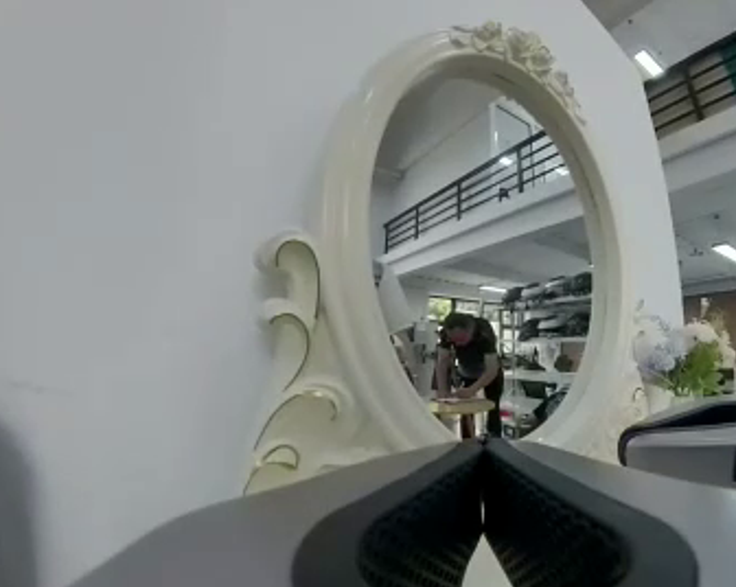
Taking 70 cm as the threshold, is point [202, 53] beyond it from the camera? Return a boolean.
False
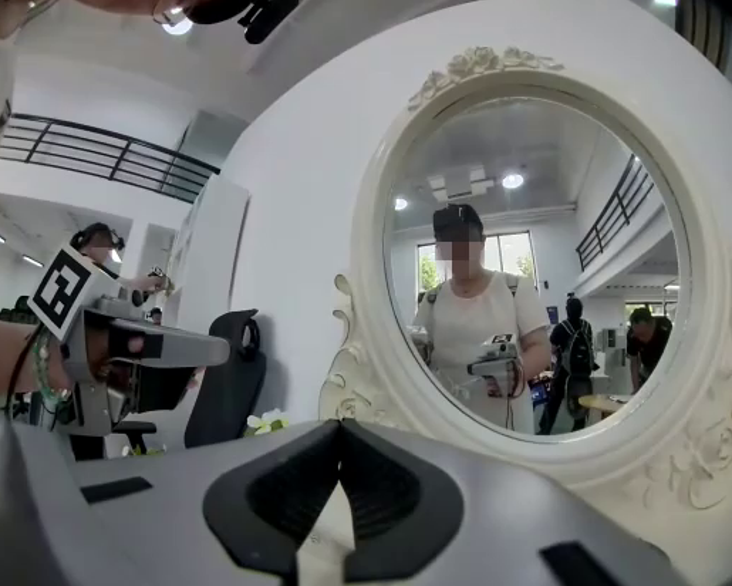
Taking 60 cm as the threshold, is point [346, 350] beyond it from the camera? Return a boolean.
False
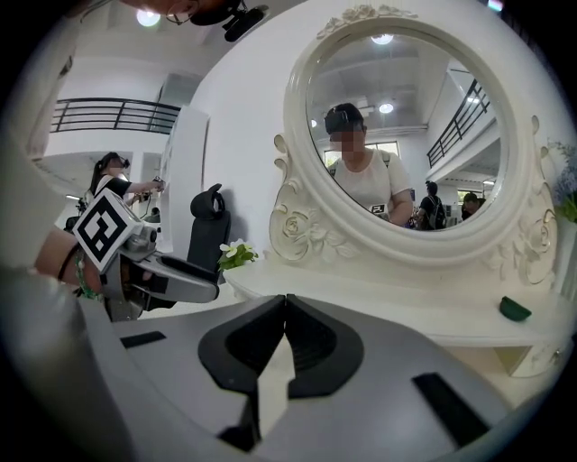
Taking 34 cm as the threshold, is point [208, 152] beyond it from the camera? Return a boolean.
True
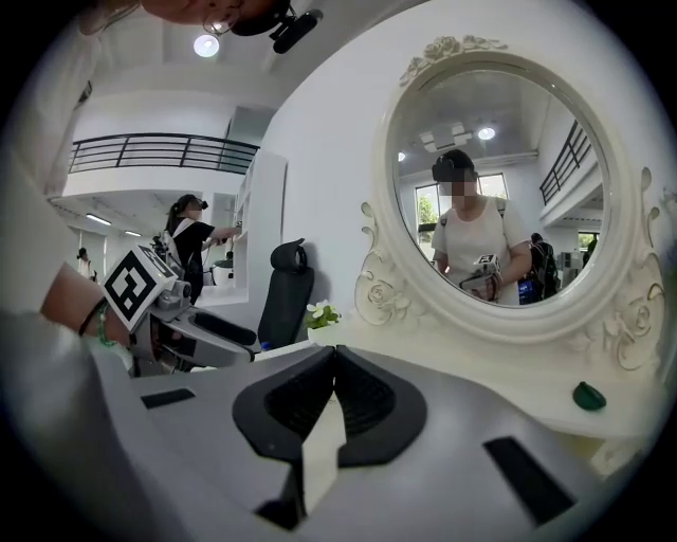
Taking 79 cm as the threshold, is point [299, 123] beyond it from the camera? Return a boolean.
True
